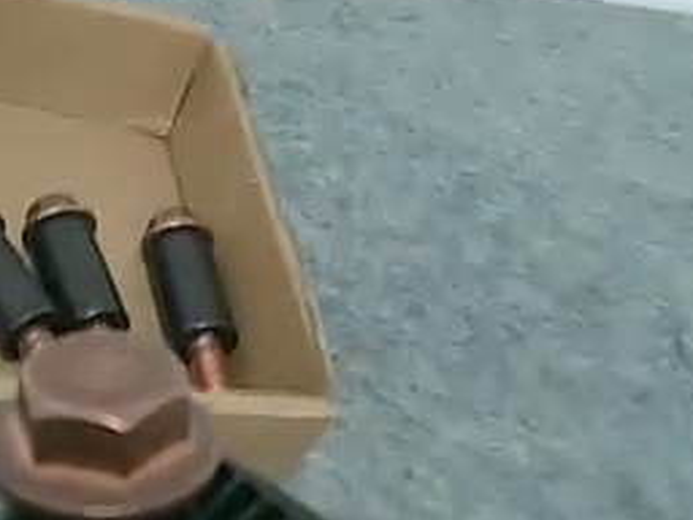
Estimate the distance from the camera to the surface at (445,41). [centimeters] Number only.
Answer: 51.2
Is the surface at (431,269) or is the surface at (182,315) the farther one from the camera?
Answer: surface at (431,269)
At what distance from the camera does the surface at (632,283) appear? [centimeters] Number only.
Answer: 43.6
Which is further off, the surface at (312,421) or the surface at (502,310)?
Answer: surface at (502,310)
